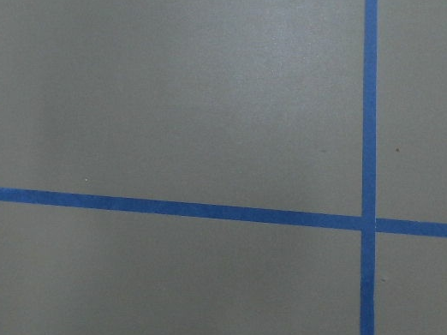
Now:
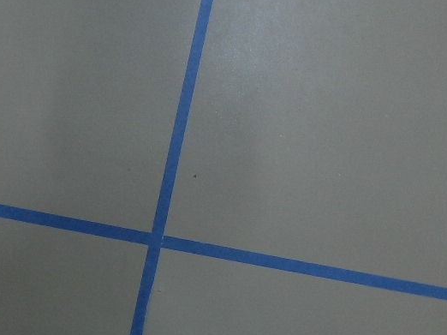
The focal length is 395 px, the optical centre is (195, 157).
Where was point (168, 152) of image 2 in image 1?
[363, 128]
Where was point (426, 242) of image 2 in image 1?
out of view
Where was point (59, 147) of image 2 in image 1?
[247, 137]
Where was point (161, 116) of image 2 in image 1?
[348, 91]
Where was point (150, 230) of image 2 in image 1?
[360, 214]
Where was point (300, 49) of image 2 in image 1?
out of view
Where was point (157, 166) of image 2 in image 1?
[355, 144]
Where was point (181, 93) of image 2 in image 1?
[364, 64]
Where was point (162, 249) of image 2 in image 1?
[377, 234]
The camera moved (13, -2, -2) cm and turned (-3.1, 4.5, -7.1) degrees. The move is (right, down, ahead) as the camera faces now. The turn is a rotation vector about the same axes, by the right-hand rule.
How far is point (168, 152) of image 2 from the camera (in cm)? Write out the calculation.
Match in image 1: (363, 128)
Lens distortion: small
Corrected for the turn = (363, 128) rotated by (3.1, -4.5, 7.1) degrees = (332, 126)
Disparity in x = 332 − 168 = 164 px
Pixels from centre = 332 − 195 = 137 px
Depth = (focal length × move right − pixels from centre × move ahead) / disparity = (395 × 13 − 137 × (-2)) / 164 = (5135 − (-274)) / 164 = 5409 / 164 = 33.0 cm
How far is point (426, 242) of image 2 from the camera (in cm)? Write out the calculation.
Match in image 1: out of view, so can't triangulate
Estimated depth ≈ 34.1 cm
